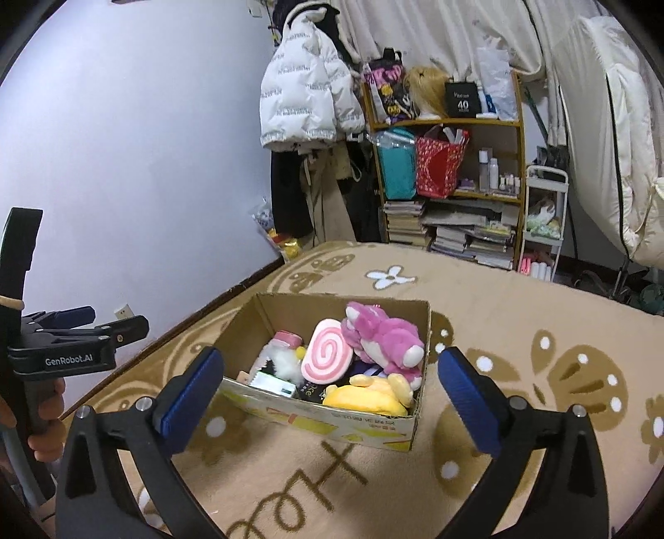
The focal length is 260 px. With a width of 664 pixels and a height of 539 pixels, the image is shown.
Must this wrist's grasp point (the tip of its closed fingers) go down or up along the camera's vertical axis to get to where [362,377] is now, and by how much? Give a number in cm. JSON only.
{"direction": "down", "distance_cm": 5.4}

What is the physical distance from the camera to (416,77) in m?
0.83

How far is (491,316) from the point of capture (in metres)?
0.37

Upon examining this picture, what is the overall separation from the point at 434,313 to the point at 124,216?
1.24m

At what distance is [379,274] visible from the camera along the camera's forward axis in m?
0.55

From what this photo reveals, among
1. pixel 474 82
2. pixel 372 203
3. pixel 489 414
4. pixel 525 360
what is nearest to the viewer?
pixel 489 414

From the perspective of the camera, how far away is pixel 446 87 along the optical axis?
2.556 feet

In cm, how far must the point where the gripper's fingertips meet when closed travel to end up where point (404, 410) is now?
12.5

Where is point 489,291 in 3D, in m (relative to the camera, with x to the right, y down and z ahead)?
(0.307, 0.033, 0.430)

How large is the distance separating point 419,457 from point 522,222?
1043mm

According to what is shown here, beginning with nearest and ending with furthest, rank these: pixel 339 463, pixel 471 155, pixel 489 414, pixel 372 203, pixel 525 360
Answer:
pixel 489 414, pixel 339 463, pixel 525 360, pixel 471 155, pixel 372 203

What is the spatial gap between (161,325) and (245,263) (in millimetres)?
590

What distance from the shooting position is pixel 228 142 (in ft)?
3.73

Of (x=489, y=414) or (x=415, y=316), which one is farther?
(x=415, y=316)

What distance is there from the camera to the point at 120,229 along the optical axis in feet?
2.79

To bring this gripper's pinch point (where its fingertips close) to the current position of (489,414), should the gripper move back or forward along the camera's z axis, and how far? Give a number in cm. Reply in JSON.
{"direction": "back", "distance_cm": 6.9}

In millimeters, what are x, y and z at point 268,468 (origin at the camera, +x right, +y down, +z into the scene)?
(-76, 235, 238)

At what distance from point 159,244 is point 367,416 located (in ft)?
3.96

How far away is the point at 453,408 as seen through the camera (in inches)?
10.29

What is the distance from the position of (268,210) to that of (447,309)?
1.11 metres

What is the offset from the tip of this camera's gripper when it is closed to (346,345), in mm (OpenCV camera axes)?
(17, 47, 164)

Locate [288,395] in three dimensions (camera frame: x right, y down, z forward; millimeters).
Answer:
(-45, 129, 249)

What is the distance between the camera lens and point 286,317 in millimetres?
372

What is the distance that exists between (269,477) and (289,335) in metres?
0.22

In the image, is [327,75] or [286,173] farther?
[286,173]

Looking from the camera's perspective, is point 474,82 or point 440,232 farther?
point 440,232

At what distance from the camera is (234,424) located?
11.70 inches
